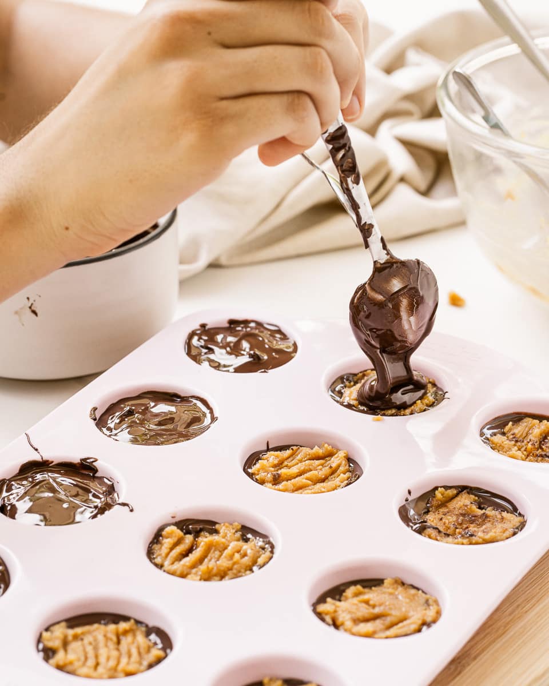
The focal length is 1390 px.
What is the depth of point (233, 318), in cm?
58.3
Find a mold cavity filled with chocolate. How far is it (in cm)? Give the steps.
Pixel: (103, 645)
Opposite edges: (38, 645), (171, 647)
Apparent span = √((171 - 38)² + (647 - 645)²) = 133 px
Real span ≈ 4.1 cm
Depth = focal length · real span / apparent span = 1390 · 4.1 / 133 = 42.8 cm
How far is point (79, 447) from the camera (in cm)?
50.2
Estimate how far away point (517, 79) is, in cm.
64.0
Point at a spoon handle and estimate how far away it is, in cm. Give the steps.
Pixel: (361, 203)
Opposite edges: (331, 124), (384, 260)
Apparent span = √((384 - 331)² + (260 - 124)²) = 146 px
Real span ≈ 5.2 cm
Depth = focal length · real span / apparent span = 1390 · 5.2 / 146 = 49.5 cm
